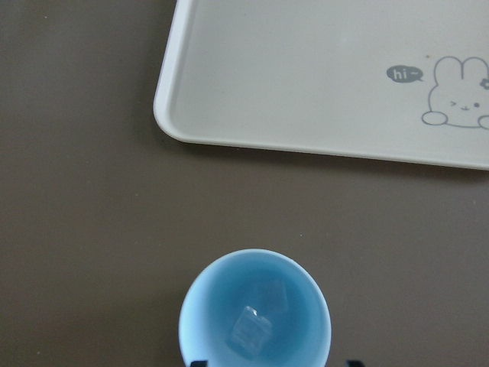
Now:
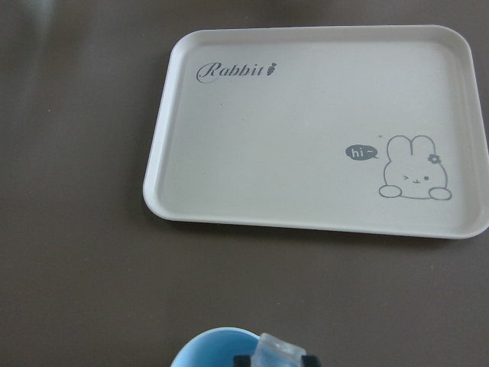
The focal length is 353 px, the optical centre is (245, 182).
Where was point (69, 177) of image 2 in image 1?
[70, 91]
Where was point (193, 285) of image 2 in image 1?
[209, 212]
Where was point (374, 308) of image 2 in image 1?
[408, 243]
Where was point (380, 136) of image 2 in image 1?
[428, 56]
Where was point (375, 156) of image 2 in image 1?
[420, 78]
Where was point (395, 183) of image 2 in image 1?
[441, 109]
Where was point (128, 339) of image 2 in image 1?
[137, 265]
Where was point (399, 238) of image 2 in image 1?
[441, 169]
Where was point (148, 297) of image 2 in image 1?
[159, 223]
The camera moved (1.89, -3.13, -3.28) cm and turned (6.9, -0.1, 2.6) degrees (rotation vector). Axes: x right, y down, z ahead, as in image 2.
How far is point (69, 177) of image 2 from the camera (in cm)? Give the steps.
Match in image 1: (70, 91)
Lens distortion: small
Without the rotation = (70, 91) rotated by (-6.9, 0.1, -2.6) degrees = (72, 143)
Parallax in y = 143 - 177 = -34 px
Pixels from centre = 143 - 182 = -39 px
Depth = (focal length * move down - pixels from centre * move ahead) / parallax = (353 * (-3.13) - (-39) * (-3.28)) / (-34) = (-1104.89 - 127.92) / (-34) = -1232.81 / (-34) = 36.3 cm
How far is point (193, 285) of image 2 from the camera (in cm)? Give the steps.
Match in image 1: (209, 212)
Lens distortion: small
Without the rotation = (209, 212) rotated by (-6.9, 0.1, -2.6) degrees = (211, 257)
Parallax in y = 257 - 285 = -28 px
Pixels from centre = 257 - 182 = 75 px
Depth = (focal length * move down - pixels from centre * move ahead) / parallax = (353 * (-3.13) - 75 * (-3.28)) / (-28) = (-1104.89 - (-246)) / (-28) = -858.89 / (-28) = 30.7 cm
